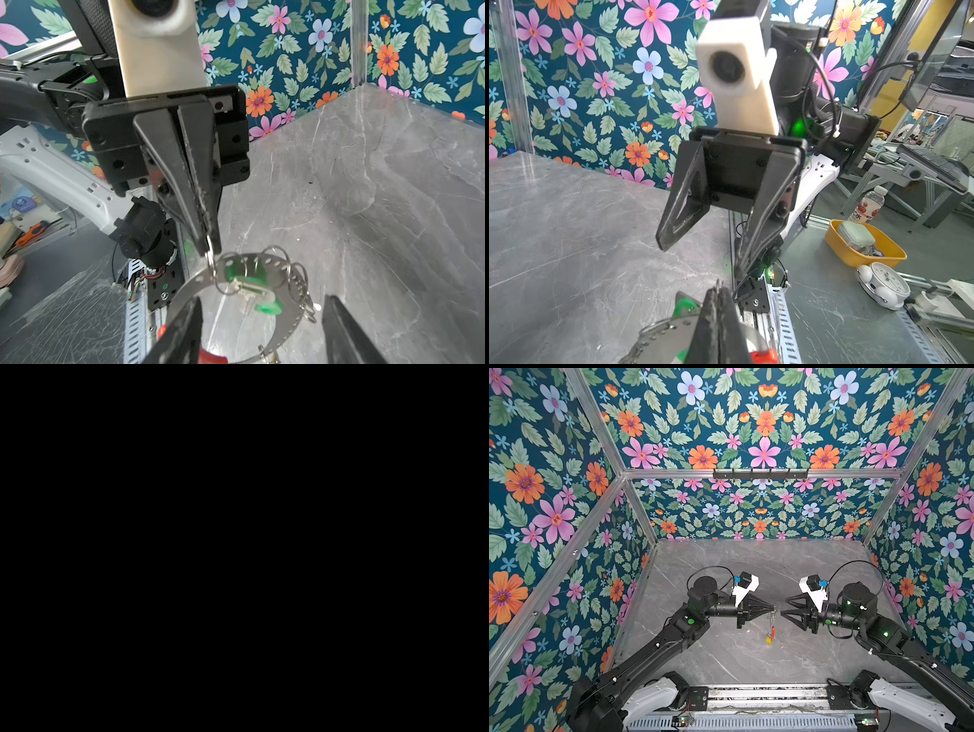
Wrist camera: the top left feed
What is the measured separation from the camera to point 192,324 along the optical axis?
0.086 metres

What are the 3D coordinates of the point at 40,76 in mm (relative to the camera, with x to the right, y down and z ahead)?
(-192, -95, 241)

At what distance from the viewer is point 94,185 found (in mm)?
422

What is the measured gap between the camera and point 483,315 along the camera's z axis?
0.960 ft

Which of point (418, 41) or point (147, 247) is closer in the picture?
point (147, 247)

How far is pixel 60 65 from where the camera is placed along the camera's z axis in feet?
0.842

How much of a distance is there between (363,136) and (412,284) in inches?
14.41

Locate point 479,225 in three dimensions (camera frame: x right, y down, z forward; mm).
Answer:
(391, 68, 363)

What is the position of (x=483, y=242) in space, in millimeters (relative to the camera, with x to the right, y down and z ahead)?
(378, 89, 345)

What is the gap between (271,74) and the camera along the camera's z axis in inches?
28.93

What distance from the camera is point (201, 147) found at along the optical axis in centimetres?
13.0

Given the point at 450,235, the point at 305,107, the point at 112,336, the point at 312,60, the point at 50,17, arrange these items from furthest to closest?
the point at 305,107 → the point at 312,60 → the point at 50,17 → the point at 112,336 → the point at 450,235

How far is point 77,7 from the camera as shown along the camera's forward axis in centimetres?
18.2

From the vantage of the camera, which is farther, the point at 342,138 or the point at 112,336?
the point at 342,138

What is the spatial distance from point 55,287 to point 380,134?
0.847m

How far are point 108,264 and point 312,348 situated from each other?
0.477 meters

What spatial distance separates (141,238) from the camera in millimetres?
445

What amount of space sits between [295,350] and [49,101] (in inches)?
16.06

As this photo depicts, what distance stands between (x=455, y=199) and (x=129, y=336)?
0.627 meters

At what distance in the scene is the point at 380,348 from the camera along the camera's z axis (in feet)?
1.020

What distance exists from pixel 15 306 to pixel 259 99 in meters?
0.784

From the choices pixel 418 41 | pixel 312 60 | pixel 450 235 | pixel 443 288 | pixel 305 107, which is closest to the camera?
pixel 443 288

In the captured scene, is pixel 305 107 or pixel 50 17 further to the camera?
pixel 305 107
